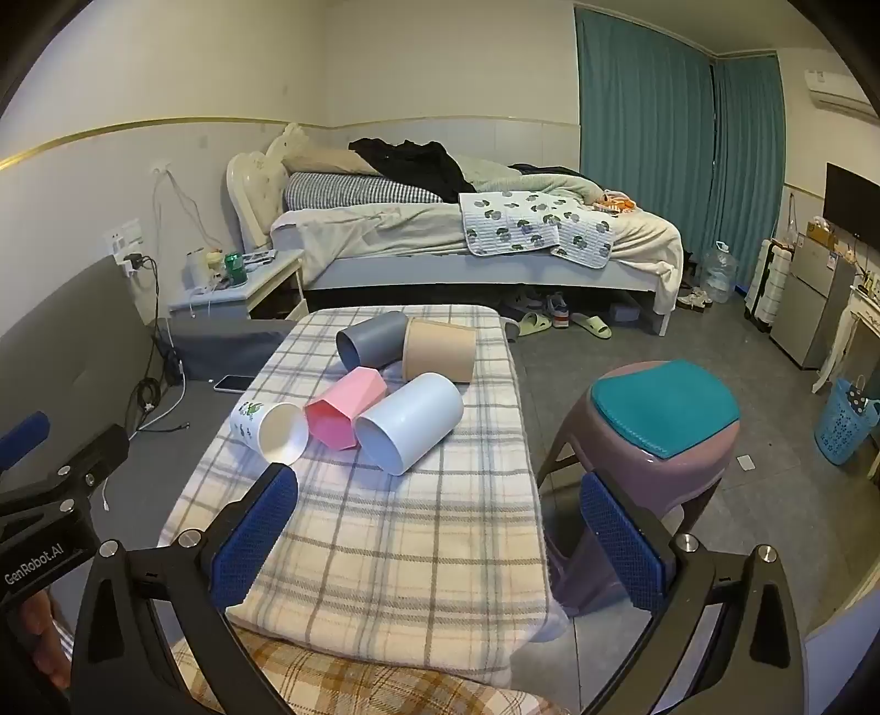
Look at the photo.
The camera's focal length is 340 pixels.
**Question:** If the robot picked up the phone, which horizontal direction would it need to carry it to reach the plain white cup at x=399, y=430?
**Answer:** right

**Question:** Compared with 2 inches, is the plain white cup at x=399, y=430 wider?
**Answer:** yes

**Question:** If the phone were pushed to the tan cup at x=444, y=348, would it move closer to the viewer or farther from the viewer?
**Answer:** closer

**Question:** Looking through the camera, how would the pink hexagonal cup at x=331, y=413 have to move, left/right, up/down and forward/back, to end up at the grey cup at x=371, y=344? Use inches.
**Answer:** right: 0.8; up: 3.2; forward: 4.4

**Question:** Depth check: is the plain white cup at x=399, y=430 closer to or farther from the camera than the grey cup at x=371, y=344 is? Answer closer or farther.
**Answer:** closer

